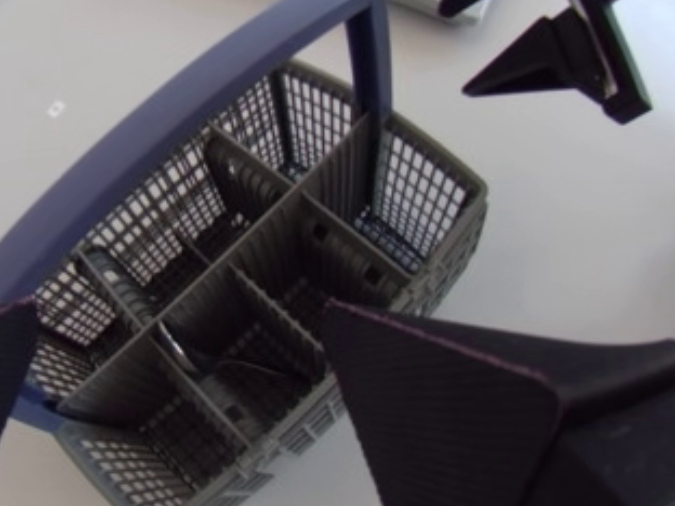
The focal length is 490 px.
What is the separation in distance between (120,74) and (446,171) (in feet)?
1.12

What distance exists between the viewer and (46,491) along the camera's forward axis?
271 mm

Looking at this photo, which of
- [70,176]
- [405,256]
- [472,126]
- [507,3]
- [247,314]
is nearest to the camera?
[70,176]

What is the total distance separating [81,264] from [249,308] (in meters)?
0.10

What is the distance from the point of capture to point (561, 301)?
0.33m

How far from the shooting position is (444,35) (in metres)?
0.43

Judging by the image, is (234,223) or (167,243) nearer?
(167,243)

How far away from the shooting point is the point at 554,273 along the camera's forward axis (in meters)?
0.34

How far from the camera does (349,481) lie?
28.7 centimetres

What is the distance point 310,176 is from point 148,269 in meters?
0.14

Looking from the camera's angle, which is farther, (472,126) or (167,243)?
(472,126)

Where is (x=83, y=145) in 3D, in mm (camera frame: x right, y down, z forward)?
(-223, -94, 385)

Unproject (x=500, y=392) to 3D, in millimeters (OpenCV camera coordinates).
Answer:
(23, 19, 62)

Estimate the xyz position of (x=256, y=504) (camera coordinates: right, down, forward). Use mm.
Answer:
(-39, 159, 279)

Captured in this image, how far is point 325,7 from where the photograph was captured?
15.0cm

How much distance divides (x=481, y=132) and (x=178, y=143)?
312 mm

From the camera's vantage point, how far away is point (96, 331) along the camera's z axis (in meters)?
0.30

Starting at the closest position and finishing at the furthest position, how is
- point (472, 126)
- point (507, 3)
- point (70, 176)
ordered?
point (70, 176), point (472, 126), point (507, 3)

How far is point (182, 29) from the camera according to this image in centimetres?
44.0

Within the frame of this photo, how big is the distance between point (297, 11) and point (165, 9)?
1.291 feet

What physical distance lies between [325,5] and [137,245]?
0.642ft

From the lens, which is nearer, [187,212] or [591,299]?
[187,212]

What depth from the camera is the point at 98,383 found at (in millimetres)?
204
